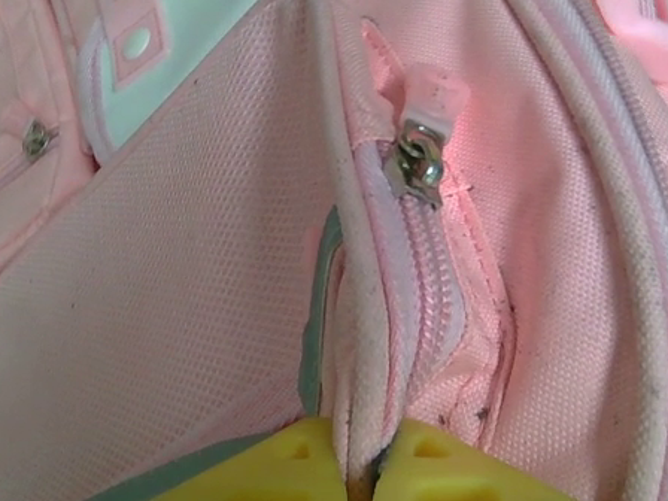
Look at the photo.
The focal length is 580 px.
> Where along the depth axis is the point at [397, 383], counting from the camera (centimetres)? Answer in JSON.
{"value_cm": 8.0}
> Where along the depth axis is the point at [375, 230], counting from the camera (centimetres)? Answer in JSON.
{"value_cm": 9.1}
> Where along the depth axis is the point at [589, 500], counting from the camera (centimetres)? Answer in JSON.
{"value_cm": 8.9}
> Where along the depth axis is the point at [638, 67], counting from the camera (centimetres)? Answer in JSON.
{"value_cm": 11.6}
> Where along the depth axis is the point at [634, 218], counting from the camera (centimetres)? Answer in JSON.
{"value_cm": 9.5}
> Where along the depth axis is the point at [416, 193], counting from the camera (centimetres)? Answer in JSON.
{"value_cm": 10.1}
